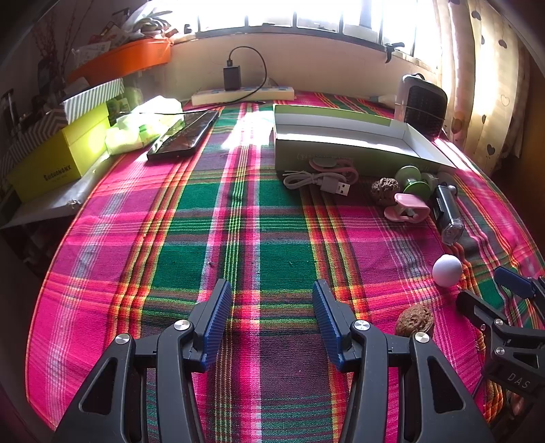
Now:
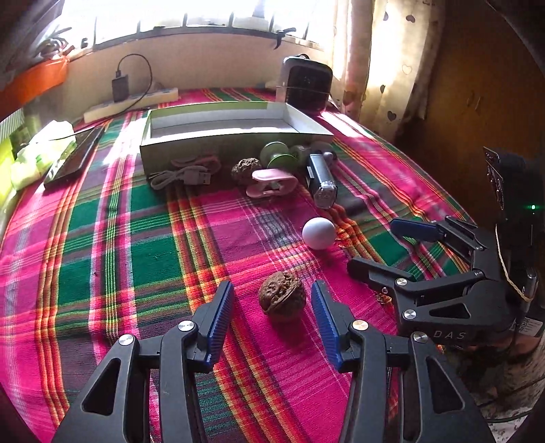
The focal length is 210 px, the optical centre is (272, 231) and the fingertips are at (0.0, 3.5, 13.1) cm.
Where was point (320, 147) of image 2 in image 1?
[446, 179]
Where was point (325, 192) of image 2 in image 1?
[453, 229]
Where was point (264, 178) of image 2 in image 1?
[406, 203]
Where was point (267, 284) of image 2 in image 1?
[409, 316]
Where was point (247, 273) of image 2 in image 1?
[383, 299]
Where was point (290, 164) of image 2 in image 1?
[424, 193]
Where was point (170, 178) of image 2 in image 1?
[307, 180]
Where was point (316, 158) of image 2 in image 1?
[444, 191]
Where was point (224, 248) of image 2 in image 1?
[364, 268]
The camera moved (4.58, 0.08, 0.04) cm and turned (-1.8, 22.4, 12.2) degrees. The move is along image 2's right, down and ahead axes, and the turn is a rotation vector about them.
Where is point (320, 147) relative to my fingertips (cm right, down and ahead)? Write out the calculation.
Same point in image 1: (446, 179)
Lens distortion: too large to triangulate
Depth ≈ 24.2 cm
Right of the camera ≈ 6.0 cm
Down from the camera ≈ -10.4 cm
From the fingertips = (right, down, depth) - fingertips = (6.0, -10.4, 24.2) - (0.0, 3.5, 13.1) = (6.0, -13.9, 11.1) cm
Is that point where the fingertips would close? no
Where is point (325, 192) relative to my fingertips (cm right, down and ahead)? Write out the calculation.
Same point in image 1: (453, 229)
Lens distortion: too large to triangulate
Depth ≈ 18.7 cm
Right of the camera ≈ 4.9 cm
Down from the camera ≈ -3.6 cm
From the fingertips = (right, down, depth) - fingertips = (4.9, -3.6, 18.7) - (0.0, 3.5, 13.1) = (4.9, -7.1, 5.6) cm
Is that point where the fingertips would close? no
